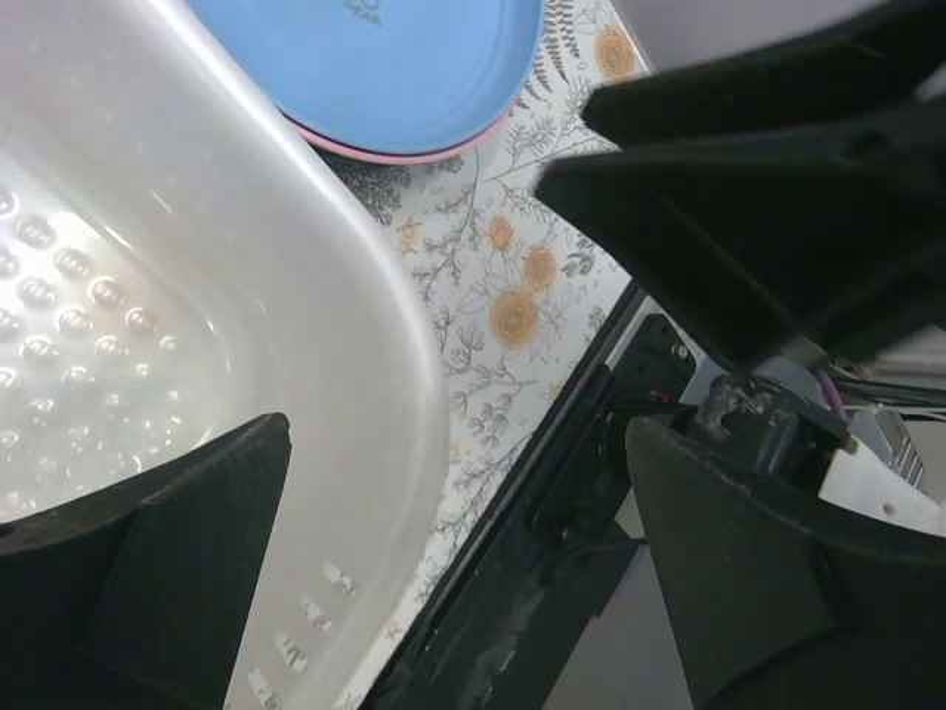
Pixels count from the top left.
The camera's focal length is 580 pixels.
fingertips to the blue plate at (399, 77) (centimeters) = 23
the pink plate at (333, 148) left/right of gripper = left
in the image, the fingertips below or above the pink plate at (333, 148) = below
